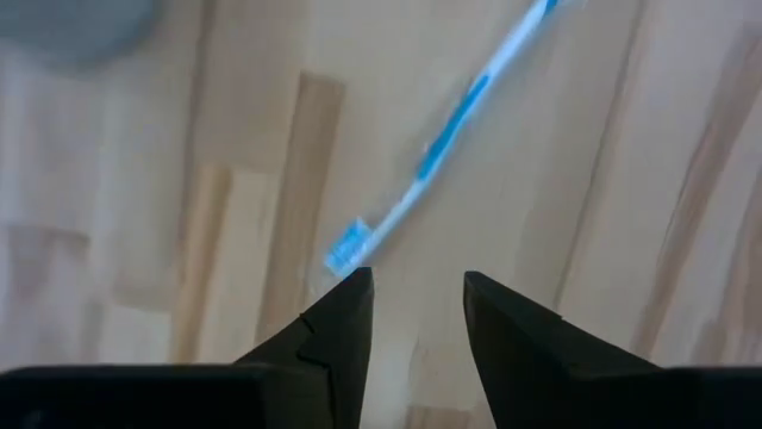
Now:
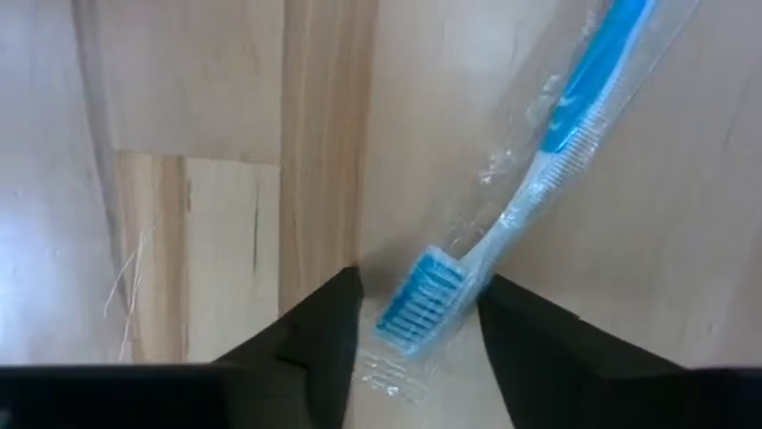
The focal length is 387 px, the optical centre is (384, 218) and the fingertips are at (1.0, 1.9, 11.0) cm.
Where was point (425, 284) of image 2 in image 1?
[352, 240]
